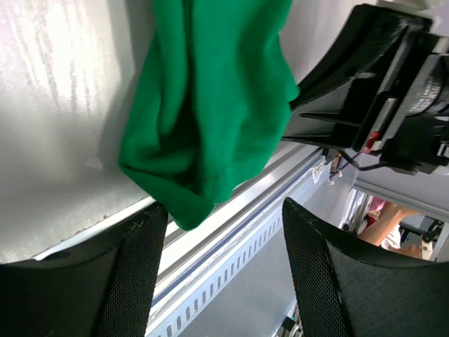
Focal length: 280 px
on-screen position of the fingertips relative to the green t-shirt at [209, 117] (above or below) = below
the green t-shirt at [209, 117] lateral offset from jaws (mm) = left: 7
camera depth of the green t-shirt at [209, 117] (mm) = 142
